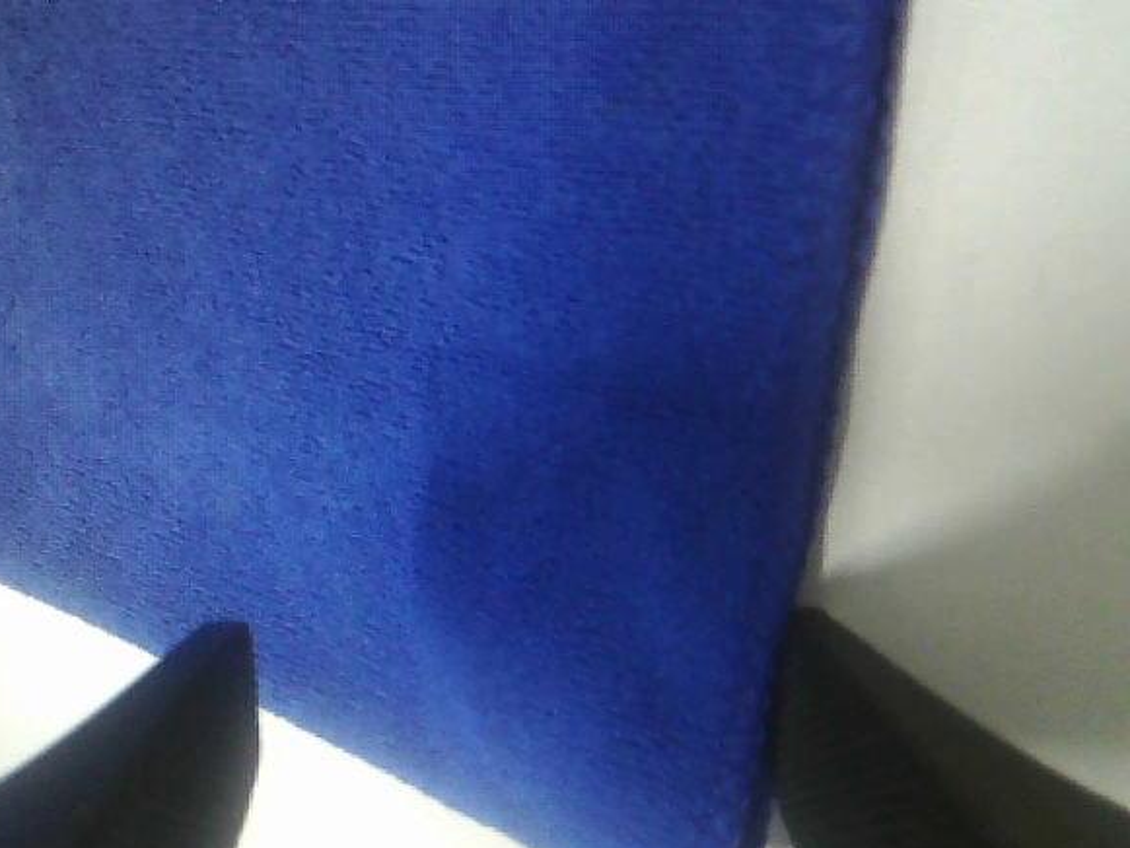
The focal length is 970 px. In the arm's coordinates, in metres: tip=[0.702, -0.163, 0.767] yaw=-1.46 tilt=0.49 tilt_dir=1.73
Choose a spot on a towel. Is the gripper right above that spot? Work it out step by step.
Towel: at (374, 389)
Going straight down, the gripper lands at: (542, 645)
Gap right in the picture ≈ -0.027 m
Gap up in the picture ≈ 0.031 m
Picture right, in the arm's axes = (cos(yaw), sin(yaw)) = (cos(-1.46), sin(-1.46)) = (0.111, -0.994)
Picture up, in the arm's axes = (-sin(yaw), cos(yaw)) = (0.994, 0.111)
Move = gap right * picture right + gap up * picture up = -0.027 * (0.111, -0.994) + 0.031 * (0.994, 0.111) = (0.028, 0.030) m
Target = tip + move = (0.702, -0.163) + (0.028, 0.030) = (0.730, -0.133) m
Length of the move = sqrt(0.028^2 + 0.030^2) = 0.041 m
Lined up (within 0.02 m)? 0.041 >= 0.02, so no
